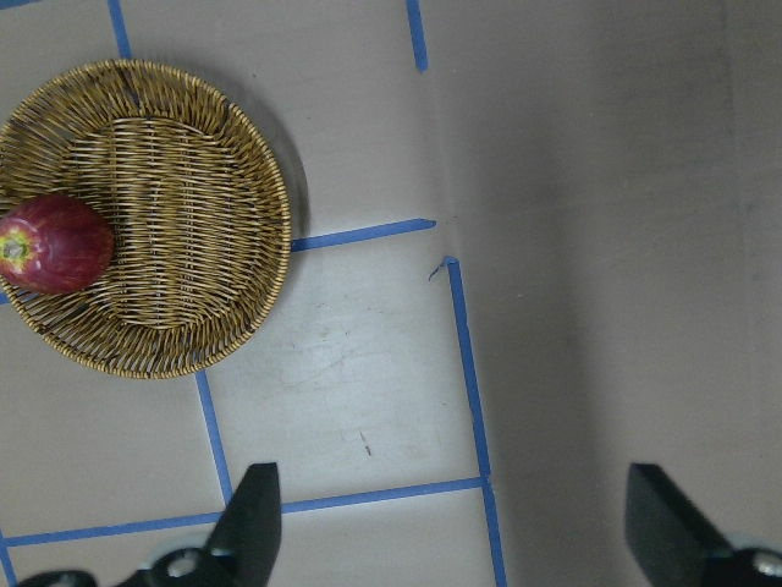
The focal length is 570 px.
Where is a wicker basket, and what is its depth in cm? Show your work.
Pixel: (139, 140)
Edges: (145, 61), (145, 378)
Apparent size = 378 − 61 = 317 px
Real size ≈ 24.4 cm
Distance = focal length × real size ÷ apparent size = 570 × 24.4 ÷ 317 = 43.9 cm
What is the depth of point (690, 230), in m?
0.461
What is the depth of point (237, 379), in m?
0.499
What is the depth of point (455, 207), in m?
0.467
